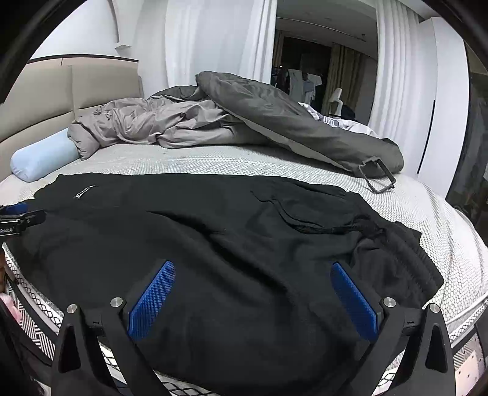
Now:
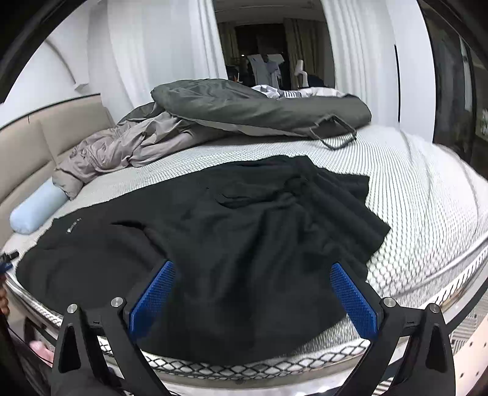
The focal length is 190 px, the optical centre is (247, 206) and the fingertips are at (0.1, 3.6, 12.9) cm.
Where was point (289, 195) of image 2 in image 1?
[361, 235]
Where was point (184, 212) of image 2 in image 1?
[246, 220]
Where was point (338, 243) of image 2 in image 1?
[412, 290]
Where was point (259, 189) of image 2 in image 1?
[328, 220]
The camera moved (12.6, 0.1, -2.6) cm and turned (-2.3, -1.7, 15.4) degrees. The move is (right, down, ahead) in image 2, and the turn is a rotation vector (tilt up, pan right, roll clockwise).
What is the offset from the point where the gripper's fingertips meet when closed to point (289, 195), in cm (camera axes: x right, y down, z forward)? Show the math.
In image 1: (361, 235)
Lens distortion: too large to triangulate
Depth ≈ 27.8 cm
Right of the camera ≈ 6.3 cm
Down from the camera ≈ -1.6 cm
Offset = (right, down, depth) - fingertips = (6.3, -1.6, 27.8) - (0.1, 3.6, 12.9) = (6.2, -5.2, 14.9) cm
Between the fingers? no
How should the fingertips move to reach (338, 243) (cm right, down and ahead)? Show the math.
In image 1: (412, 290)
Lens distortion: too large to triangulate
Depth ≈ 18.0 cm
Right of the camera ≈ 9.6 cm
Down from the camera ≈ 3.9 cm
Offset = (right, down, depth) - fingertips = (9.6, 3.9, 18.0) - (0.1, 3.6, 12.9) = (9.5, 0.3, 5.1) cm
Between the fingers? no
